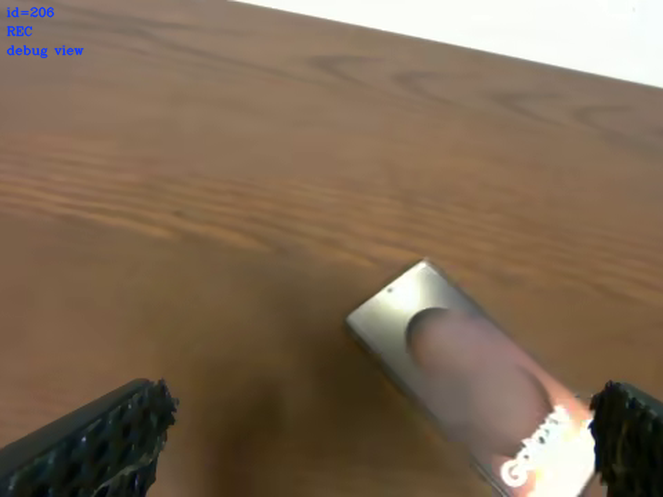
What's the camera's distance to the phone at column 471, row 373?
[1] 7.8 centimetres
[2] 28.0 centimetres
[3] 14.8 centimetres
[2] 28.0 centimetres

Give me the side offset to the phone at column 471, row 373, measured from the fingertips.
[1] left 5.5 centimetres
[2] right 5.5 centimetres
[2] right 5.5 centimetres

